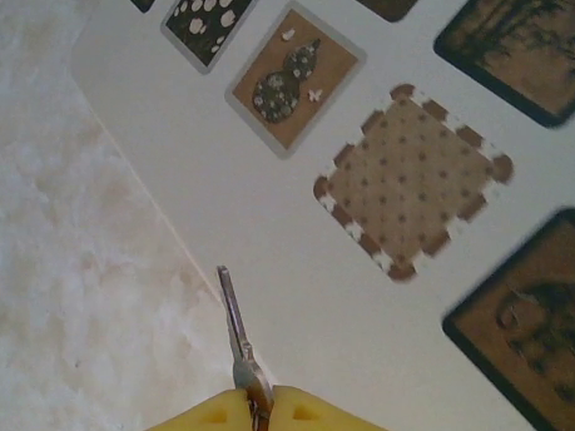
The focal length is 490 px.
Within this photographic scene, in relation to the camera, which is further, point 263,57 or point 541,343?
point 263,57

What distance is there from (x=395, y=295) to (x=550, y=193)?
0.136 feet

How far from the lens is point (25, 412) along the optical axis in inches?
13.43

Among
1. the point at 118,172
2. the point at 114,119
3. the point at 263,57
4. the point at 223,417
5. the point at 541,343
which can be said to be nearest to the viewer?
the point at 223,417

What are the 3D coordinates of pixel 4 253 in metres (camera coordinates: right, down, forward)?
(-0.236, 0.032, 0.392)

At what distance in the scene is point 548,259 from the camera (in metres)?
0.108

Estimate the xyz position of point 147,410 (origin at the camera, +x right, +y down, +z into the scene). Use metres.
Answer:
(-0.082, 0.113, 0.277)

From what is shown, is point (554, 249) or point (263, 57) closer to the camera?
point (554, 249)

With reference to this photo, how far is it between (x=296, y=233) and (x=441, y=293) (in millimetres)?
44

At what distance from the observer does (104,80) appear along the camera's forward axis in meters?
0.209

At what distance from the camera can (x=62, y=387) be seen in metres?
0.323

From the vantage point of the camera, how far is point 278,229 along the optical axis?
5.78 inches

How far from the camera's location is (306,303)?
0.453 feet

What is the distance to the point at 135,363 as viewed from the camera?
289 millimetres

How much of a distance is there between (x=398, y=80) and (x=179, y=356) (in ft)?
0.658

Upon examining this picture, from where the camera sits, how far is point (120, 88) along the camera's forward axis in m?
0.202

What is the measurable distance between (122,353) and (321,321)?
0.205m
